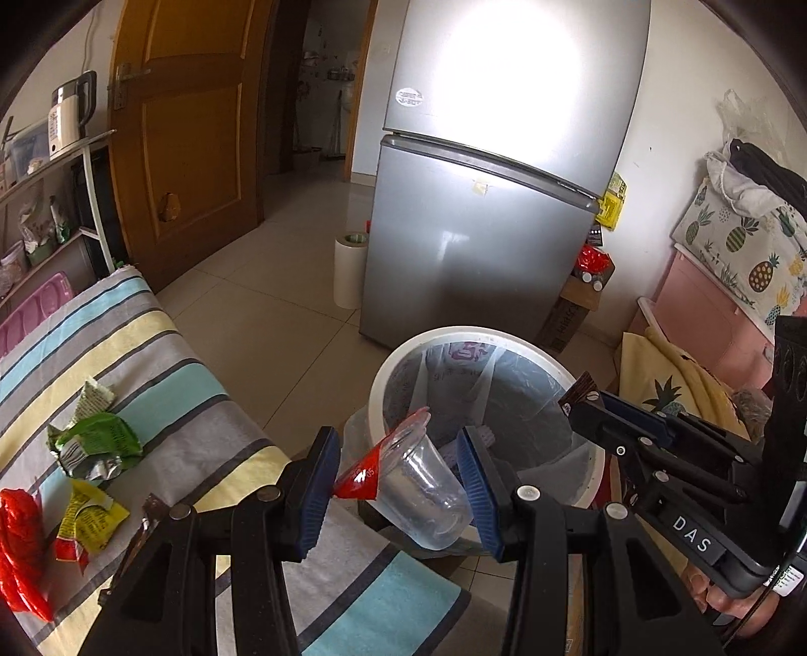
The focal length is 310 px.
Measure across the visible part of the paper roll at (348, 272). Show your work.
Actual span ≈ 26.8 cm
Edges: (345, 309), (352, 233)
Span in pixels = √((352 - 345)² + (309 - 233)²) = 76 px
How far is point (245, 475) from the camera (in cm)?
16.0
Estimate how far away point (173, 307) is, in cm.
96.3
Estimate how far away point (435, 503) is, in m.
0.11
